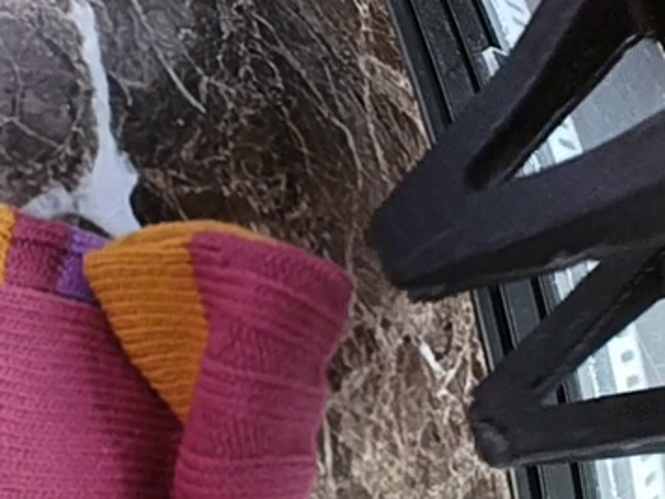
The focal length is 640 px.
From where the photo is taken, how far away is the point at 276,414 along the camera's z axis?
3.42 inches

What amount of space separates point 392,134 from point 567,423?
10.9cm

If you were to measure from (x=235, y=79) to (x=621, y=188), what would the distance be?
0.10 meters

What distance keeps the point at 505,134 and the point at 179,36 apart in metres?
0.09

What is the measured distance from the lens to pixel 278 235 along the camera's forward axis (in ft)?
0.48

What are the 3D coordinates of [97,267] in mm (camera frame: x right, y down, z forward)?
(-37, 3, 96)

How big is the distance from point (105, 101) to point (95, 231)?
3.0cm

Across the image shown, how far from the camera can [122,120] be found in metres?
0.13

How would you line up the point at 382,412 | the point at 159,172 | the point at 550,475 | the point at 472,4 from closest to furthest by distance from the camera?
1. the point at 159,172
2. the point at 382,412
3. the point at 550,475
4. the point at 472,4

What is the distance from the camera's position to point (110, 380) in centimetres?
9.6

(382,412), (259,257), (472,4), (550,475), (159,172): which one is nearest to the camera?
(259,257)

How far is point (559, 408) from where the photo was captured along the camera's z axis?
0.355 feet

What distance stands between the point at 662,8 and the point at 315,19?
0.12m

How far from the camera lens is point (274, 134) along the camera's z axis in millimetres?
155

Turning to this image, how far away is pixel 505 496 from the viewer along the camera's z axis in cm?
17.5

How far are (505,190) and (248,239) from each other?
0.04m

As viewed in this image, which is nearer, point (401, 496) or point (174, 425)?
point (174, 425)

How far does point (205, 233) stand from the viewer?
0.09 m

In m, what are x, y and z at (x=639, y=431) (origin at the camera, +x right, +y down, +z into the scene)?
(0.053, 0.030, 0.098)

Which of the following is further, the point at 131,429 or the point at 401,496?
the point at 401,496

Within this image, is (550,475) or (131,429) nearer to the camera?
(131,429)

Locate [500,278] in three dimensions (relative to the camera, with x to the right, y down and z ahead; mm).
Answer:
(22, 4, 83)

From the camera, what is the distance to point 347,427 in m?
0.14
